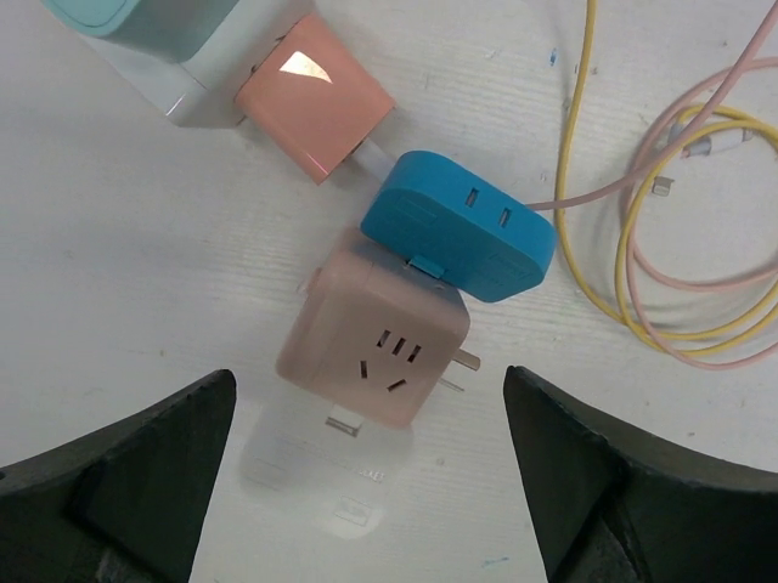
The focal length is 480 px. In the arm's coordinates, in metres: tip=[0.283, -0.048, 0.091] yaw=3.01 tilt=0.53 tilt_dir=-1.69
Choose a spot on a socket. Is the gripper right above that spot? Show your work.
Socket: at (379, 330)
Spot straight below the gripper: (373, 346)
Gap right in the picture: about 0.002 m
Gap up in the picture: about 0.005 m
Picture right, in the arm's axes = (cos(yaw), sin(yaw)) = (cos(3.01), sin(3.01)) = (-0.991, 0.131)
Picture up, in the arm's axes = (-sin(yaw), cos(yaw)) = (-0.131, -0.991)
Move = gap right * picture right + gap up * picture up = 0.002 * (-0.991, 0.131) + 0.005 * (-0.131, -0.991) = (-0.003, -0.005) m
New position = tip + move = (0.283, -0.048) + (-0.003, -0.005) = (0.280, -0.053) m
Distance to move = sqrt((-0.003)^2 + (-0.005)^2) = 0.006 m
Lined up (within 0.02 m)? 0.006 < 0.02, so yes
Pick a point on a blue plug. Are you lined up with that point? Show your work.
Blue plug: at (439, 215)
Spot straight below the gripper: (373, 346)
Gap right in the picture: about 0.021 m
Gap up in the picture: about 0.046 m
Picture right, in the arm's axes = (cos(yaw), sin(yaw)) = (cos(3.01), sin(3.01)) = (-0.991, 0.131)
Picture up, in the arm's axes = (-sin(yaw), cos(yaw)) = (-0.131, -0.991)
Move = gap right * picture right + gap up * picture up = 0.021 * (-0.991, 0.131) + 0.046 * (-0.131, -0.991) = (-0.027, -0.043) m
New position = tip + move = (0.283, -0.048) + (-0.027, -0.043) = (0.256, -0.091) m
Distance to move = sqrt((-0.027)^2 + (-0.043)^2) = 0.051 m
Lined up (within 0.02 m)? 0.051 >= 0.02, so no
